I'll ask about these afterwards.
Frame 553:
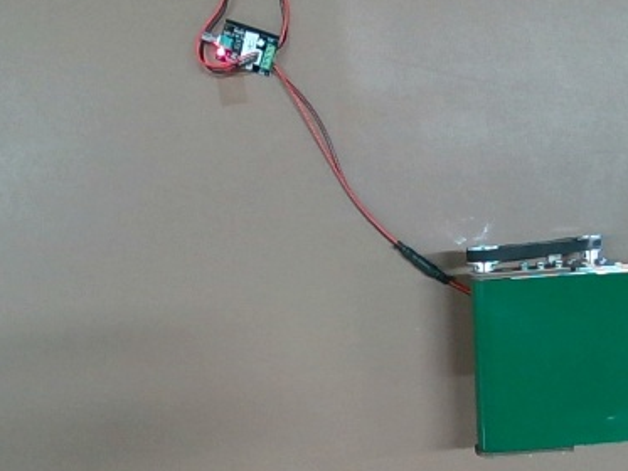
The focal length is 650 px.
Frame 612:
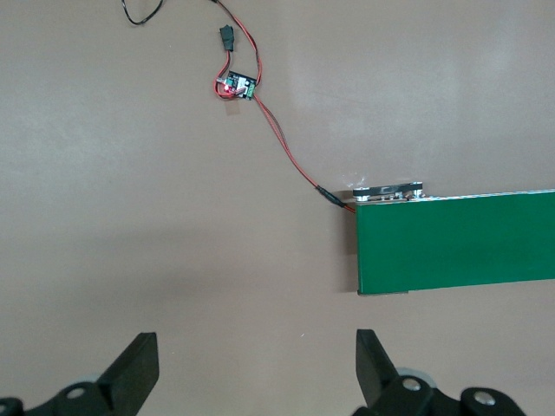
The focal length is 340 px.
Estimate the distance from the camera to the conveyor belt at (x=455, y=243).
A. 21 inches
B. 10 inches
A
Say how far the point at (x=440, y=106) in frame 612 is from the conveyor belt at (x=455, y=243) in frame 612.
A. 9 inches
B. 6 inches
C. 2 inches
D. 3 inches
A
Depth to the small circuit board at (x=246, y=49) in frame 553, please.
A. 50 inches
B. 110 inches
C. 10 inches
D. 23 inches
D
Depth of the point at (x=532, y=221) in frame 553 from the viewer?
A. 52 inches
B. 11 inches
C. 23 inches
C
